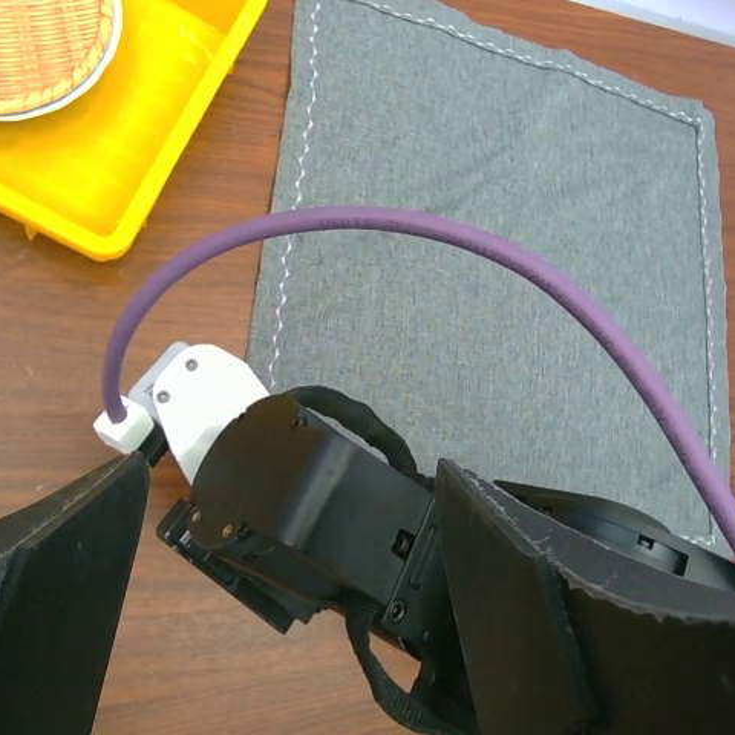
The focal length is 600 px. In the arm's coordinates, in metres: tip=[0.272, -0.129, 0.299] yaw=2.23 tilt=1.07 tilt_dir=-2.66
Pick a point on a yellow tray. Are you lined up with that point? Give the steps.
Yellow tray: pixel (78, 172)
Going straight down, the gripper lands at: (257, 474)
Gap right in the image ≈ -0.080 m
Gap up in the image ≈ 0.217 m
Image right, in the arm's axes = (cos(yaw), sin(yaw)) = (cos(2.23), sin(2.23)) = (-0.612, 0.790)
Image up, in the arm's axes = (-sin(yaw), cos(yaw)) = (-0.790, -0.612)
Move = gap right × image right + gap up × image up = -0.080 × (-0.612, 0.790) + 0.217 × (-0.790, -0.612) = (-0.122, -0.196) m
New position = tip + move = (0.272, -0.129) + (-0.122, -0.196) = (0.150, -0.325) m
Length of the move = √((-0.122)² + (-0.196)²) = 0.231 m
Lined up (within 0.02 m)? 0.231 ≥ 0.02, so no
